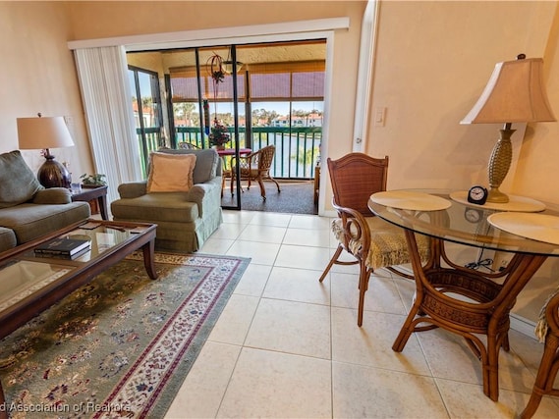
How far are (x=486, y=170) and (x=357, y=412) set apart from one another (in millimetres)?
1680

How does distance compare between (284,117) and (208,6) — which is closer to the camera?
(208,6)

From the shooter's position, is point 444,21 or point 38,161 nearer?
point 444,21

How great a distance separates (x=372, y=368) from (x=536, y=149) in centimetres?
152

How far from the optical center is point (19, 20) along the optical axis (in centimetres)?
281

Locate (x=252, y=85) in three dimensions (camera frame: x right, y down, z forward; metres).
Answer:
(-0.54, -2.48, 5.71)

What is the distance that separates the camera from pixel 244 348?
1.52 m

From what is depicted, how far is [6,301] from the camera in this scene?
4.24 ft

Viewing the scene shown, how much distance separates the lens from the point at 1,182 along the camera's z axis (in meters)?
2.36

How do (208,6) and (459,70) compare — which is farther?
(208,6)

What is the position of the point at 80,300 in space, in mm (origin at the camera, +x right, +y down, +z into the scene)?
(-1340, 612, 1855)

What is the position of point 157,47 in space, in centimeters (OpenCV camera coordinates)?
(-151, -200, 346)

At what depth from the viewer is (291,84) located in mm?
5642

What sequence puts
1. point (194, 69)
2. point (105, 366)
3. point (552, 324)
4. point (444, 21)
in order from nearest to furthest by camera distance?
1. point (552, 324)
2. point (105, 366)
3. point (444, 21)
4. point (194, 69)

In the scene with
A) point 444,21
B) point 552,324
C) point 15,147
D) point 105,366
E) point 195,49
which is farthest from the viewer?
point 195,49

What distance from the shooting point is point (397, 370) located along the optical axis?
1416mm

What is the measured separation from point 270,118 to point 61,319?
5018 mm

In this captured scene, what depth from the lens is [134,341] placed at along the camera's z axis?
1.53 m

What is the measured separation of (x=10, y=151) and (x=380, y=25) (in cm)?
362

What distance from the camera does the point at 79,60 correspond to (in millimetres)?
3473

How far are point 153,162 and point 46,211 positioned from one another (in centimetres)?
104

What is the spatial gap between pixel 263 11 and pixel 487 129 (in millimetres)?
2530

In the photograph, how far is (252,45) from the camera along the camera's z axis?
3709 millimetres
